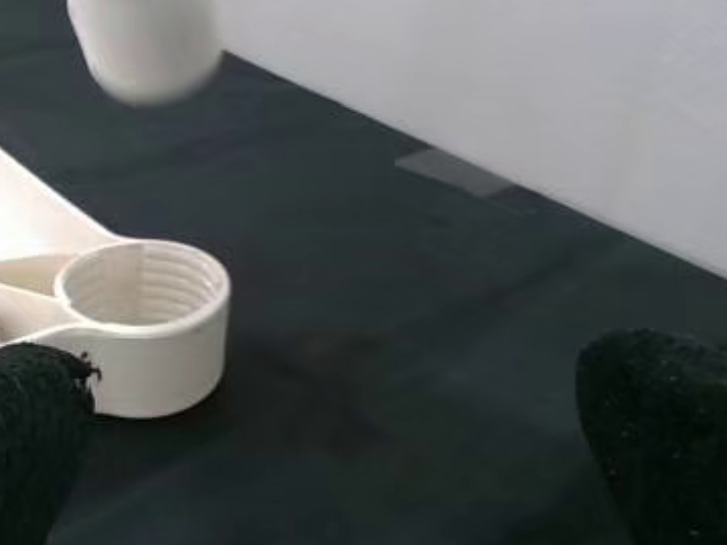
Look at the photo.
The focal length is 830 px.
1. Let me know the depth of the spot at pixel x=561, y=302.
Measured from the camera, the spot at pixel x=561, y=302 is 34.5 cm away.
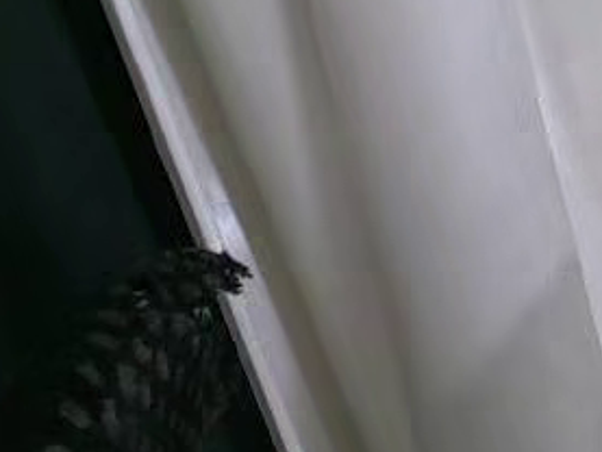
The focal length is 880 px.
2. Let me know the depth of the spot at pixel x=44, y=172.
Measured from the camera, the spot at pixel x=44, y=172 is 16.0 cm away.
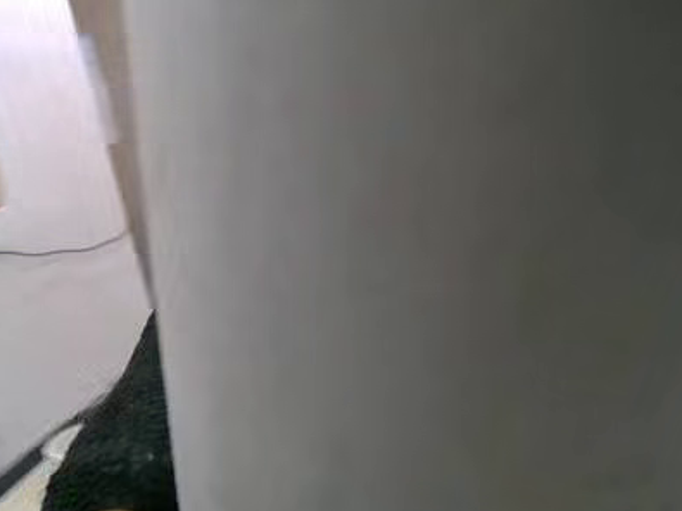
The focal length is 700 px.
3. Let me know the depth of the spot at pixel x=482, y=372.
Measured from the camera, the spot at pixel x=482, y=372 is 5.1 cm away.
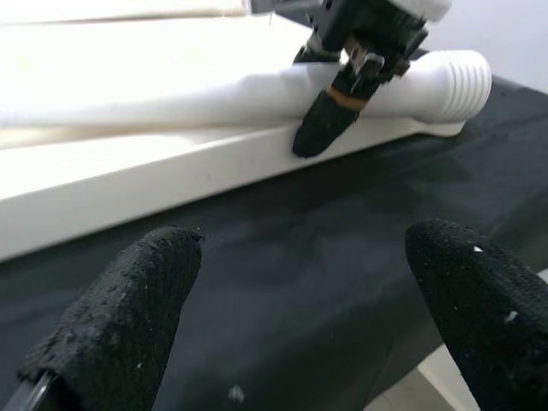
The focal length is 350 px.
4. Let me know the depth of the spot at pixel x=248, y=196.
Measured from the camera, the spot at pixel x=248, y=196 is 23.7 cm away.
